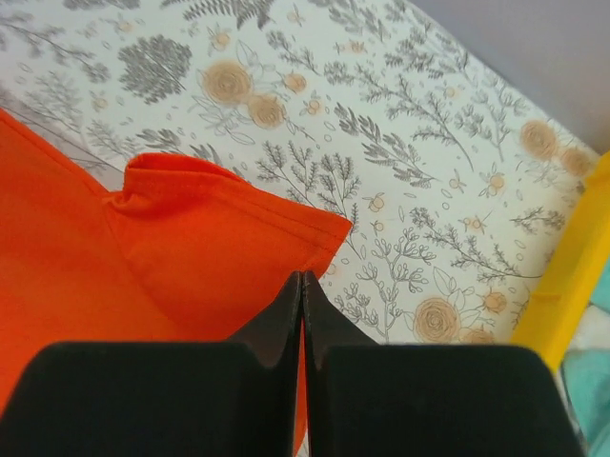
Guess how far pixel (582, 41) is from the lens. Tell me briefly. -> It's 31.4 cm away.
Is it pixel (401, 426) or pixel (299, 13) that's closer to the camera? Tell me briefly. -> Pixel (401, 426).
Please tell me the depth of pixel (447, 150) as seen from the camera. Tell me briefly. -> It's 33.3 cm away.
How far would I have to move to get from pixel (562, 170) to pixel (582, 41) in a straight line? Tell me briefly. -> About 11.0 cm.
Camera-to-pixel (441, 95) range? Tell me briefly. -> Depth: 34.3 cm.
